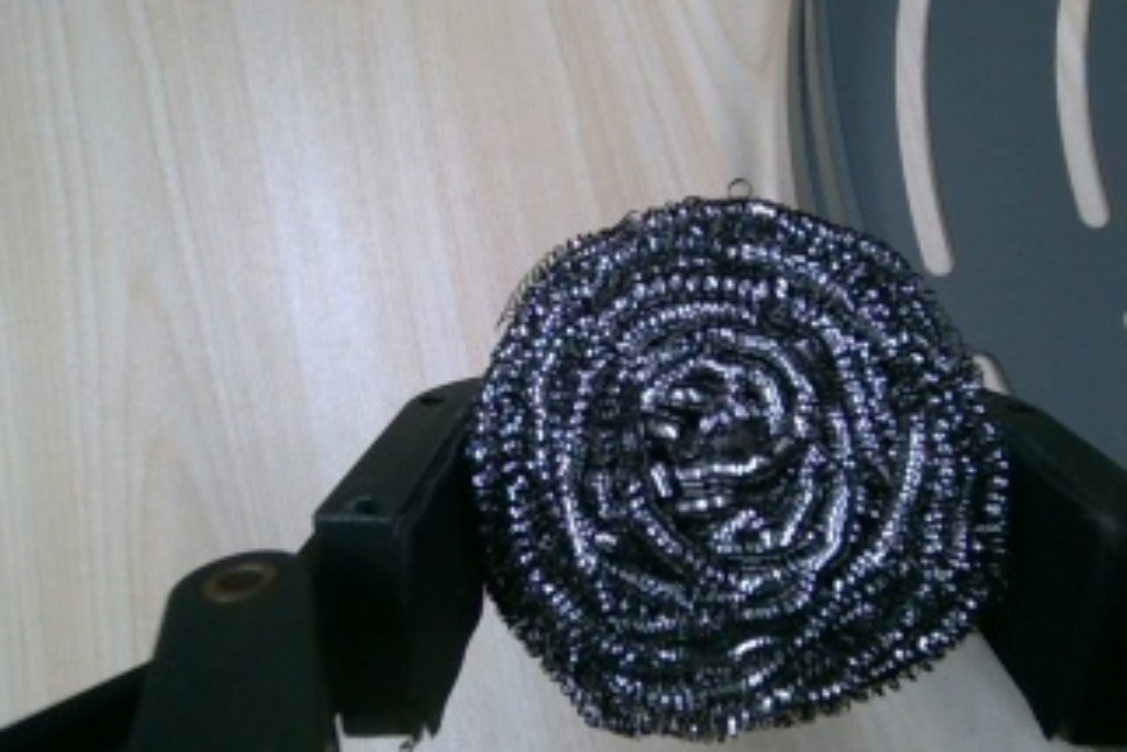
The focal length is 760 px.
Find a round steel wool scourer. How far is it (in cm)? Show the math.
Pixel: (740, 456)
Edges: (686, 200), (784, 723)
Span in the image = √((784 - 686)² + (723 - 200)²) = 532 px
Actual span ≈ 5.1 cm
Depth = focal length · actual span / span in the image = 760 · 5.1 / 532 = 7.3 cm
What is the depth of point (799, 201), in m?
0.188
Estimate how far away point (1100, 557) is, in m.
0.066
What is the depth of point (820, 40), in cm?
19.3
